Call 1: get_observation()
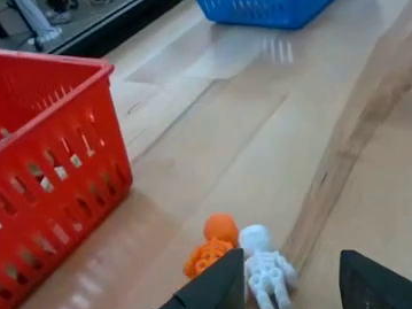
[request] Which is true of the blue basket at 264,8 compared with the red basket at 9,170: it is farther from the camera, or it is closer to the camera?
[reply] farther
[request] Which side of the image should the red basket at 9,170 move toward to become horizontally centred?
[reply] right
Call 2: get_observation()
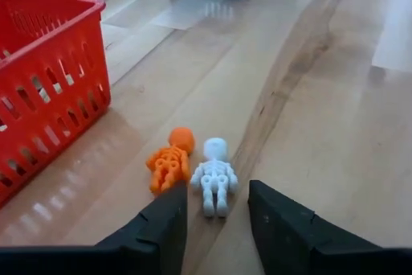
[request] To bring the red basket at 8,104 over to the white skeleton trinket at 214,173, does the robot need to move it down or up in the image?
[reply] down
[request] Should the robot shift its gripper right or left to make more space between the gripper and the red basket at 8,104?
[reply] right
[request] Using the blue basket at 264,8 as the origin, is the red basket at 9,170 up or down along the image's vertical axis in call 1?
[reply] down
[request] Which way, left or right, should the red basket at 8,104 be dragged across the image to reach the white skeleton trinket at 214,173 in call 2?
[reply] right
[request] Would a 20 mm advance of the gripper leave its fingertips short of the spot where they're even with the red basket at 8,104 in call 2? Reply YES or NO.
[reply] NO.
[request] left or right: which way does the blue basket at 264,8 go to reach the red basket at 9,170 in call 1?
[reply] left
